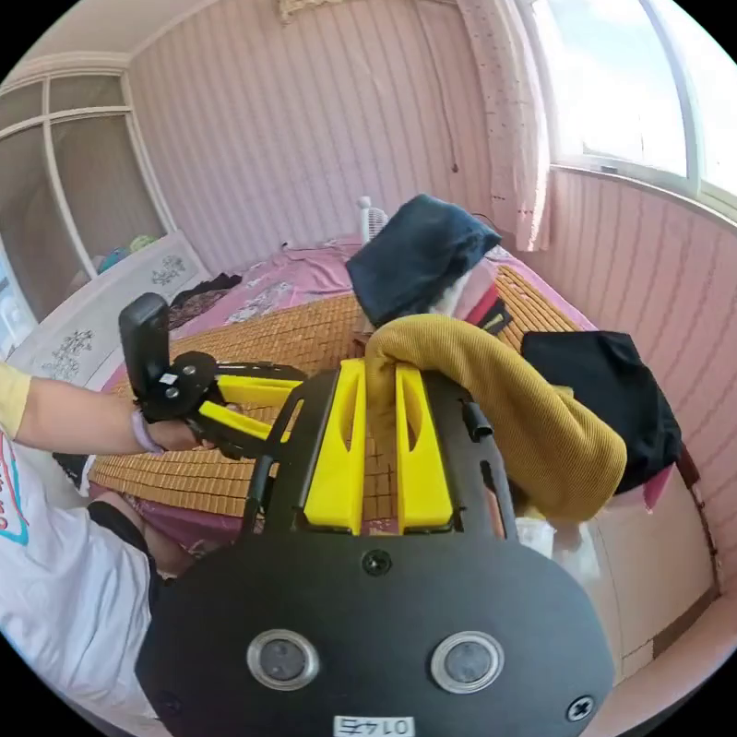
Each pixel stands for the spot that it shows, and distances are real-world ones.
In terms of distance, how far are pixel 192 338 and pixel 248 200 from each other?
4.285 ft

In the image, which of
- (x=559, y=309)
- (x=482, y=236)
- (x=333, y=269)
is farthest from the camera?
(x=333, y=269)

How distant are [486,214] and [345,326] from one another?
5.898 feet

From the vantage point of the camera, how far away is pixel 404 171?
1.594m

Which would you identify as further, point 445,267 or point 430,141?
point 430,141

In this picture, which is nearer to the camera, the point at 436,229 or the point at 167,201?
the point at 436,229

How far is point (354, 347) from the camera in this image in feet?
2.487

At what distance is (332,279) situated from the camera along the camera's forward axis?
1.204 meters

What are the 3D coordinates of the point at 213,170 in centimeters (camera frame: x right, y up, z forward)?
(-124.5, 154.7, 146.8)

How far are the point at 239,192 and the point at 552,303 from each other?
2.236 m

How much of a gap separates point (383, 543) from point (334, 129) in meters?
2.197

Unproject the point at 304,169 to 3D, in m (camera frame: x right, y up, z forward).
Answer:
(-0.492, 1.485, 1.569)

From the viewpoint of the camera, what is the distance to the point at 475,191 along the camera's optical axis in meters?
1.661

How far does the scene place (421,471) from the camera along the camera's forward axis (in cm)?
6.9

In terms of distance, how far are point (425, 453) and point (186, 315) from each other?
1.804m

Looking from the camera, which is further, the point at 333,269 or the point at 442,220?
the point at 333,269

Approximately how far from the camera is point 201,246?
190.8 centimetres

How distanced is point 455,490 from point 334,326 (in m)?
0.844

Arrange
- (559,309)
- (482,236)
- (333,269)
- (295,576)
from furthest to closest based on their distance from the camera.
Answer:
(333,269), (559,309), (482,236), (295,576)

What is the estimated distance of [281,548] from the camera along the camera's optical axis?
0.156 ft

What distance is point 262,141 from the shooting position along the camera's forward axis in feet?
4.497

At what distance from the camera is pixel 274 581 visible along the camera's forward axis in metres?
0.041

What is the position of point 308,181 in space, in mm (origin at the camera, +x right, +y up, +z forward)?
(-470, 1418, 1640)
